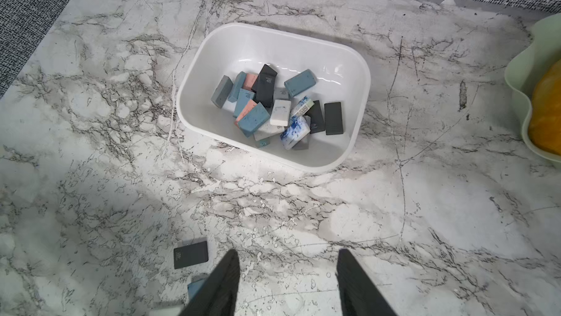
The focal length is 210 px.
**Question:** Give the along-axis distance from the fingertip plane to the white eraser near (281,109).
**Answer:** 9.1 in.

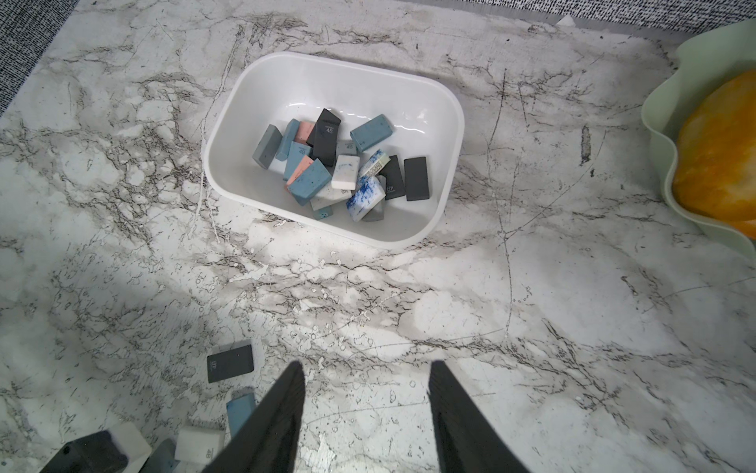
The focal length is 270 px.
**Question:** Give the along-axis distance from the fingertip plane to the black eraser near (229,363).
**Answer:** 4.9 in.

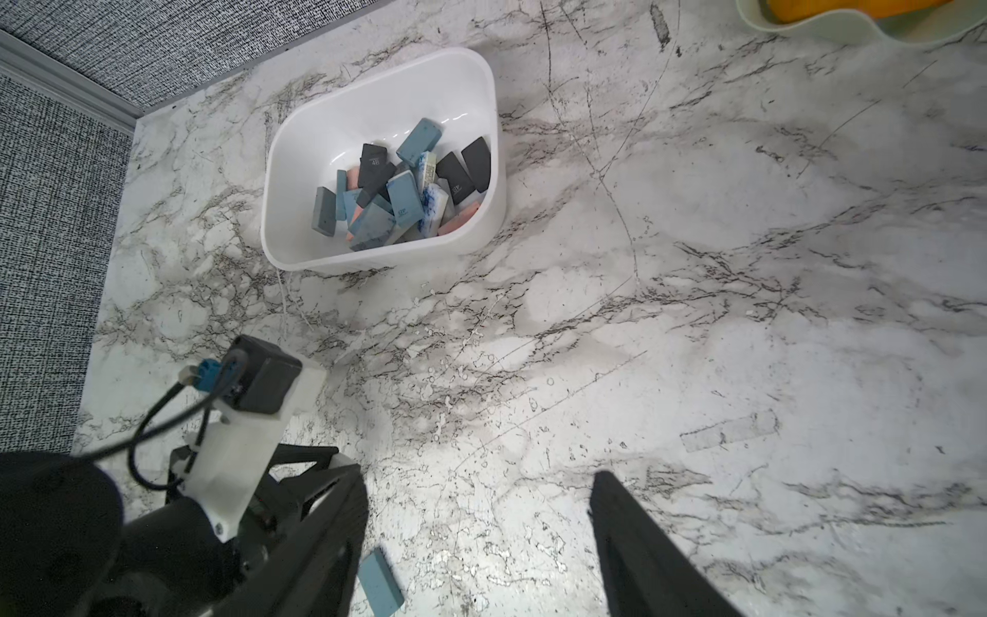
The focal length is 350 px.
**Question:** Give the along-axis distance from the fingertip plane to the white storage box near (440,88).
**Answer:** 12.5 in.

